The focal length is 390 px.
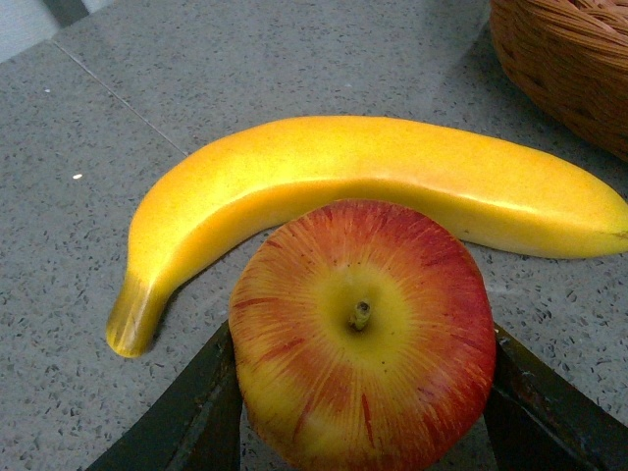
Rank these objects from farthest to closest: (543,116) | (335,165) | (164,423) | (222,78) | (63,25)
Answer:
(63,25), (222,78), (543,116), (335,165), (164,423)

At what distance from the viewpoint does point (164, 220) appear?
0.14 m

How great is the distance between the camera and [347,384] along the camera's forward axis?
71mm

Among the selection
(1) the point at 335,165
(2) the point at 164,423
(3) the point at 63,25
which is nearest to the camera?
(2) the point at 164,423

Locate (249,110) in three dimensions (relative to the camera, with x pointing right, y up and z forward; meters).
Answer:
(-0.035, 0.071, 0.212)

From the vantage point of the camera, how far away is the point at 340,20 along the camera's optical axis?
0.25m

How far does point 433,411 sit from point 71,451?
13.1cm

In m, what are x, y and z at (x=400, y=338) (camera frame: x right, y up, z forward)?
(0.017, -0.019, 0.075)

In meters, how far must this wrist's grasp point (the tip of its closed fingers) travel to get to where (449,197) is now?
0.06

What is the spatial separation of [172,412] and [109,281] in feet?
0.39

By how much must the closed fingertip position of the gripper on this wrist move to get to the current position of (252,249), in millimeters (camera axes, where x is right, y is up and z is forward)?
(-35, 18, 67)

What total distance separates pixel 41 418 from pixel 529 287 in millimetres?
188

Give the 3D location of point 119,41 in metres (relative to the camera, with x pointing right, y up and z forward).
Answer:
(-0.128, 0.132, 0.256)

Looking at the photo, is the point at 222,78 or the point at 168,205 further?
the point at 222,78

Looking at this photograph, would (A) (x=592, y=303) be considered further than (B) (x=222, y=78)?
No

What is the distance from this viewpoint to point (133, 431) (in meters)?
0.06

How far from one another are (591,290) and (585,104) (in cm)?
7.6

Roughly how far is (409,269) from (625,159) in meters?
0.15

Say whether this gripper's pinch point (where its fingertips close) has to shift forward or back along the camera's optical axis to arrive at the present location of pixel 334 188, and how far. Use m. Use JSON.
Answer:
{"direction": "forward", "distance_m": 0.041}

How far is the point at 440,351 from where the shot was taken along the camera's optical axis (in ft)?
0.24

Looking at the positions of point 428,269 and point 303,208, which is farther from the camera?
point 303,208

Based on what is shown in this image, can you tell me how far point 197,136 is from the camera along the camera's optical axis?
20.5cm

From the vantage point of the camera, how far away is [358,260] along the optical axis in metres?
0.08

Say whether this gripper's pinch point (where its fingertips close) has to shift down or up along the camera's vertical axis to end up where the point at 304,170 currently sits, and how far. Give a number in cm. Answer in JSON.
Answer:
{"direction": "up", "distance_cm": 4.7}

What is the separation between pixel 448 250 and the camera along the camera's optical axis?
83mm

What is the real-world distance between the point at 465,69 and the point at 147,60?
19.1 cm

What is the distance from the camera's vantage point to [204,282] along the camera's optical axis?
0.16 meters
